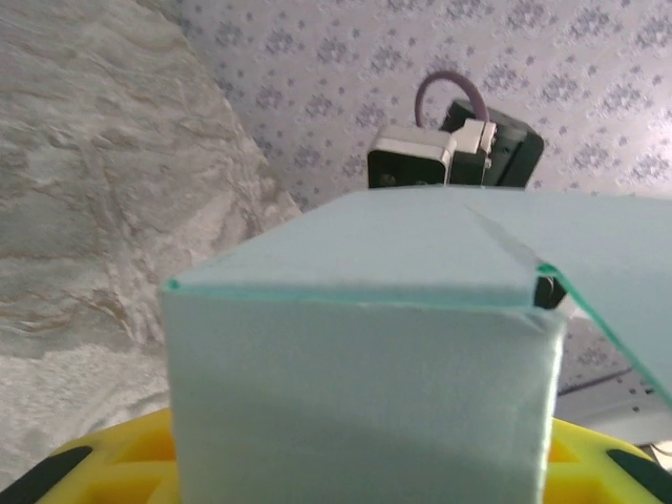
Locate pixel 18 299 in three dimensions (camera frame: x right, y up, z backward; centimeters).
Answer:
(-20.4, -3.0, -25.8)

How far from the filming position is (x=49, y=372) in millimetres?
255

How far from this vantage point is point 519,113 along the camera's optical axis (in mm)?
588

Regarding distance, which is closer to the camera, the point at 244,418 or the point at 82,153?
the point at 244,418

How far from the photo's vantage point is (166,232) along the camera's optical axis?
1.295 feet

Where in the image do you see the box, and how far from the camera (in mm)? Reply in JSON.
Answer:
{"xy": [357, 357], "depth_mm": 46}

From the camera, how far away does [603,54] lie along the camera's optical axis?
531 mm

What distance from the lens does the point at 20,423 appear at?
0.757 ft

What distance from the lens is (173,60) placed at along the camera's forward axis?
54.6 centimetres

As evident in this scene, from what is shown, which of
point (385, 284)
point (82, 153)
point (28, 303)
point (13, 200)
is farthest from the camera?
point (82, 153)

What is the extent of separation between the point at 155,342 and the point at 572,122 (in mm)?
585

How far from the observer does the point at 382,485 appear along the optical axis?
1.87 inches

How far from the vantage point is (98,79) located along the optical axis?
1.339 feet

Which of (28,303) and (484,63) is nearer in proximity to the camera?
(28,303)

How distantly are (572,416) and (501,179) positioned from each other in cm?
28.9

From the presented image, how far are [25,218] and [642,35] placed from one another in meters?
0.685

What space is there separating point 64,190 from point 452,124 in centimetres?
29.7

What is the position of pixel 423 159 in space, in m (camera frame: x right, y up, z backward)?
(0.040, 0.046, -0.201)
